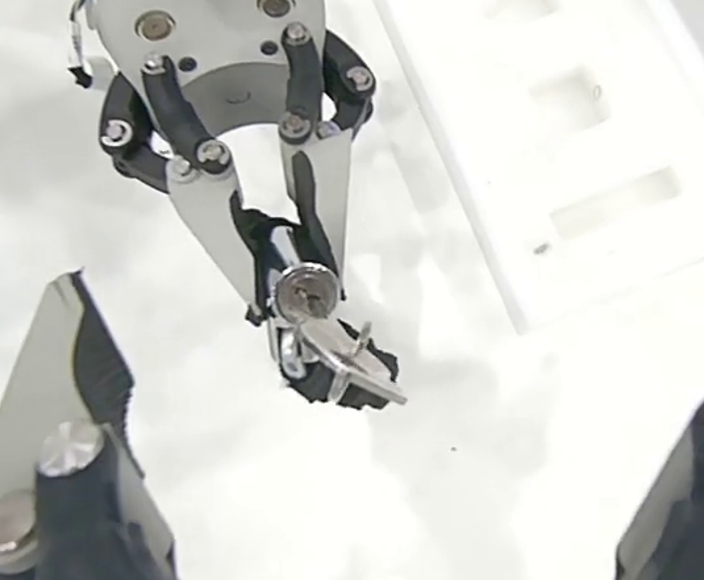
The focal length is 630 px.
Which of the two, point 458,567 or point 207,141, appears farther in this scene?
point 458,567

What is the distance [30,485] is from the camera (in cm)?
8.7

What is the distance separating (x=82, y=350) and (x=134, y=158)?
0.381 ft

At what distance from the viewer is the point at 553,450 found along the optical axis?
0.440 meters

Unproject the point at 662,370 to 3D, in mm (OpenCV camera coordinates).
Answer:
(221, 60, 440)

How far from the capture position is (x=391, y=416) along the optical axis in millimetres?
456

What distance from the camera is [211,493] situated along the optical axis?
0.461 m

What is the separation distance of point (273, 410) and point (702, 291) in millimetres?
329

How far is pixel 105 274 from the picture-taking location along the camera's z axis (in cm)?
49.5

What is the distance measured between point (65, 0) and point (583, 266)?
47.5 cm

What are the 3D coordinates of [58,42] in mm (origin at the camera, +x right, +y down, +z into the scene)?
(-246, -204, 530)

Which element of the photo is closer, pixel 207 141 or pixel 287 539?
pixel 207 141

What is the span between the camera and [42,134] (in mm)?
518

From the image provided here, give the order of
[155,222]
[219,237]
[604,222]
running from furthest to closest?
1. [155,222]
2. [604,222]
3. [219,237]

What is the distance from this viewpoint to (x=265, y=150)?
1.634 feet

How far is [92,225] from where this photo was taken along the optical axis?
0.502 meters

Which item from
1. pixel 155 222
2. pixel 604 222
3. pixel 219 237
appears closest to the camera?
pixel 219 237

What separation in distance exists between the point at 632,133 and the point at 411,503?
12.24 inches

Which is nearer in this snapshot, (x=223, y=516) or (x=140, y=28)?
(x=140, y=28)

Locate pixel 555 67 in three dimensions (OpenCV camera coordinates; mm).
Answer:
(150, -169, 455)

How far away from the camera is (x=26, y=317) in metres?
0.494

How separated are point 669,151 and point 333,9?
0.955 feet
